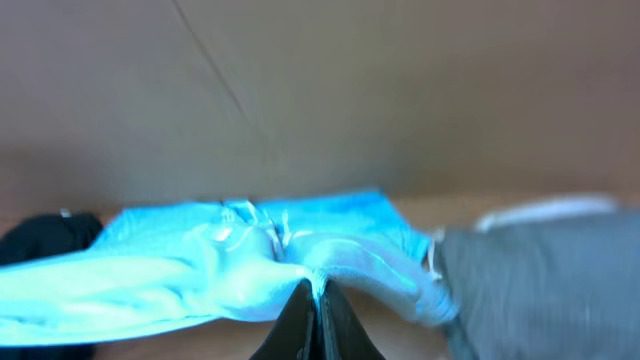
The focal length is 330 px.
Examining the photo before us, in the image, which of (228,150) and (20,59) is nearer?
(20,59)

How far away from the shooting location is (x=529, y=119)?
0.390 m

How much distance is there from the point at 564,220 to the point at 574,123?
0.392 feet

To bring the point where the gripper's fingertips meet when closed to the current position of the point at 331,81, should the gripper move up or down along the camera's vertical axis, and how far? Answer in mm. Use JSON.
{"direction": "up", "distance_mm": 142}

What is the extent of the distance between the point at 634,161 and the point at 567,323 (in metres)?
0.262

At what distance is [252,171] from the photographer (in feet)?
1.710

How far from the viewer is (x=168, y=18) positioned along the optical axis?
301 millimetres

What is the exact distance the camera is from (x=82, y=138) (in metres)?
0.464

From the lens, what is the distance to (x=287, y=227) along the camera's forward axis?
1.904 feet

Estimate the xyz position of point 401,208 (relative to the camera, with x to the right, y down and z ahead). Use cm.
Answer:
(14.7, 5.2, 56.5)

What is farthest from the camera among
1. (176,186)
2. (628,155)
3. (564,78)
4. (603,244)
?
(176,186)

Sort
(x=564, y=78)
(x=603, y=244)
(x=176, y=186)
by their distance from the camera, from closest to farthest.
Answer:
(x=564, y=78) → (x=603, y=244) → (x=176, y=186)

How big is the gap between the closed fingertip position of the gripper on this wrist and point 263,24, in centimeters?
27.9

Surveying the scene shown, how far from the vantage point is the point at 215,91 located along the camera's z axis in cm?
37.5

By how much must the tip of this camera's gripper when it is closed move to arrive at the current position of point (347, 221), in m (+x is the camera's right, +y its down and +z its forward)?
(0.053, 0.040, 0.473)

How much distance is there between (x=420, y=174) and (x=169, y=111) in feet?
1.211

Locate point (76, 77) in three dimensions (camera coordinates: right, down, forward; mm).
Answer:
(-272, -114, 363)

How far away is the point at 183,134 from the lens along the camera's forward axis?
444 mm

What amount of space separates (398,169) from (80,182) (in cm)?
56.7

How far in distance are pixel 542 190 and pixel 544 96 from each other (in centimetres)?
22.4

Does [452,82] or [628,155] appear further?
[628,155]

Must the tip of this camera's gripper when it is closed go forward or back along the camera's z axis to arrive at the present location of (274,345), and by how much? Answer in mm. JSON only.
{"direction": "back", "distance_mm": 37}

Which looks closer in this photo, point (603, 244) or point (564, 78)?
point (564, 78)

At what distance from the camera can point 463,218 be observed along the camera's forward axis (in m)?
0.527

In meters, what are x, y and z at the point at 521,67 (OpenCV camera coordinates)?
(0.209, -0.113, 0.328)

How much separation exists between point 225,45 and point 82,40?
5.70 inches

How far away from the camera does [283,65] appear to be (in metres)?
0.341
